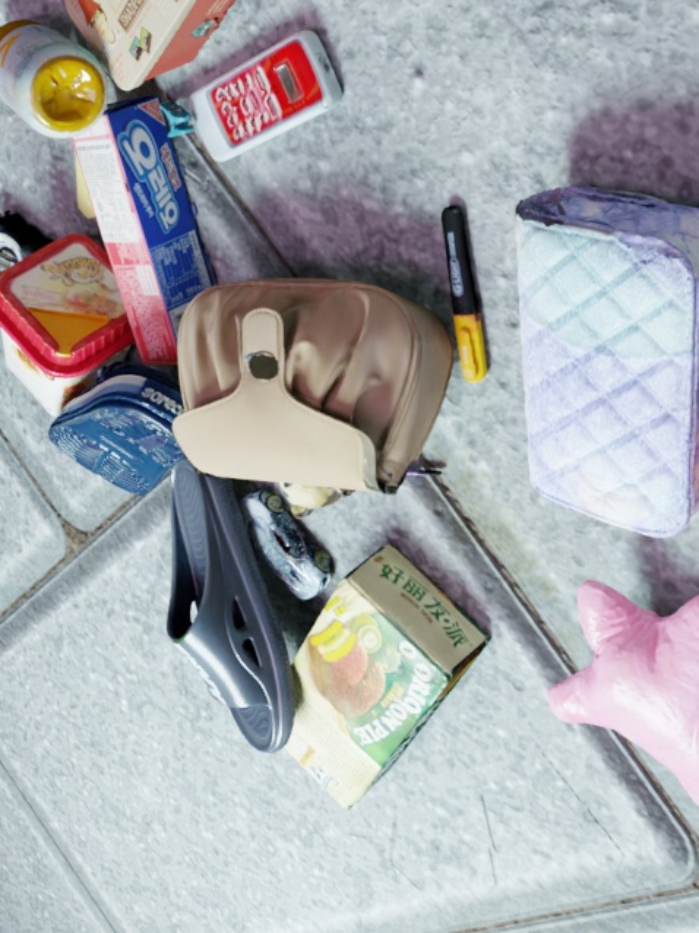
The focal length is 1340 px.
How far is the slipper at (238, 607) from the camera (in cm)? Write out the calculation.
Edge pixels: (178, 463), (271, 752)
True size across the view ≈ 26.0 cm
Size in the image = √((271 − 178)² + (752 − 463)²) = 304 px
Depth = focal length × true size ÷ size in the image = 1340 × 26.0 ÷ 304 = 114.6 cm
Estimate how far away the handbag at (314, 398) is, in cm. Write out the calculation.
Edge pixels: (177, 375), (451, 375)
True size across the view ≈ 19.2 cm
Size in the image = 451 − 177 = 274 px
Depth = focal length × true size ÷ size in the image = 1340 × 19.2 ÷ 274 = 93.9 cm
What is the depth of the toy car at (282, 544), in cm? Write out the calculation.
Edge pixels: (247, 492), (324, 592)
True size across the view ≈ 10.7 cm
Size in the image = √((324 − 247)² + (592 − 492)²) = 126 px
Depth = focal length × true size ÷ size in the image = 1340 × 10.7 ÷ 126 = 113.8 cm
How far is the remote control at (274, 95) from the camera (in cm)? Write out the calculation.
Edge pixels: (194, 133), (332, 63)
True size across the view ≈ 10.8 cm
Size in the image = √((332 − 194)² + (133 − 63)²) = 155 px
Depth = focal length × true size ÷ size in the image = 1340 × 10.8 ÷ 155 = 93.4 cm
